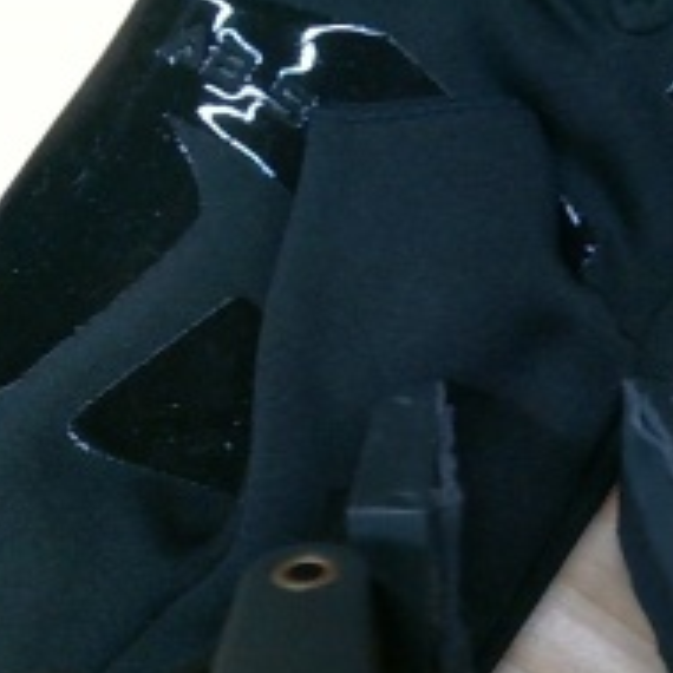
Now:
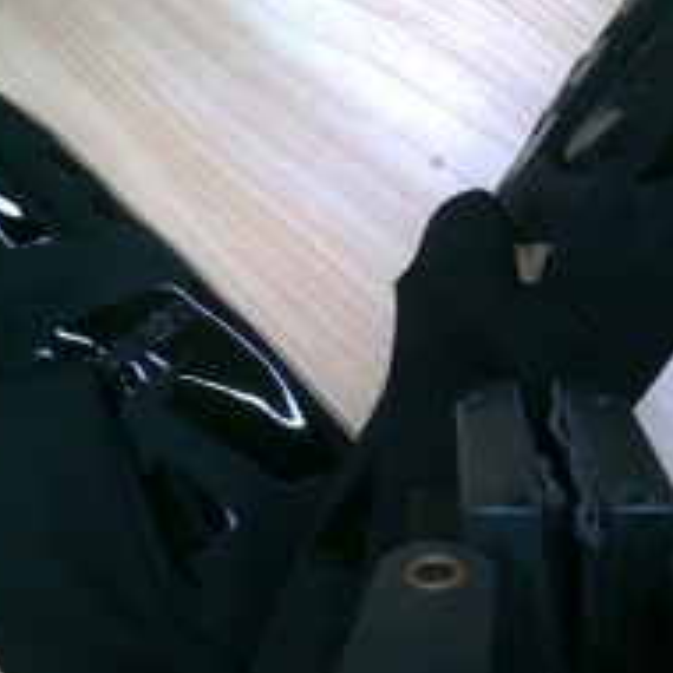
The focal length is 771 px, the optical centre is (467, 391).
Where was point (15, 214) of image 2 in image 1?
out of view
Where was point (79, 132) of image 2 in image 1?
out of view
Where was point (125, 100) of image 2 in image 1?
out of view
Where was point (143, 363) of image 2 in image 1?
moved
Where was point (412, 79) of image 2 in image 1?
out of view
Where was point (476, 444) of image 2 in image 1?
on the gripper
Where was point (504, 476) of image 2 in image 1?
on the gripper
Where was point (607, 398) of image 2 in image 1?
on the gripper
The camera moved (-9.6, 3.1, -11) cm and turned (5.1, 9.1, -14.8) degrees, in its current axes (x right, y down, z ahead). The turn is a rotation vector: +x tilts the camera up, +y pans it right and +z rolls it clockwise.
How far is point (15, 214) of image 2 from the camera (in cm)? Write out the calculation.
Match in image 1: out of view, so can't triangulate
Depth: about 19.4 cm
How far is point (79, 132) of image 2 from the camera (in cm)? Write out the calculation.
Match in image 1: out of view, so can't triangulate
Depth: about 21.3 cm
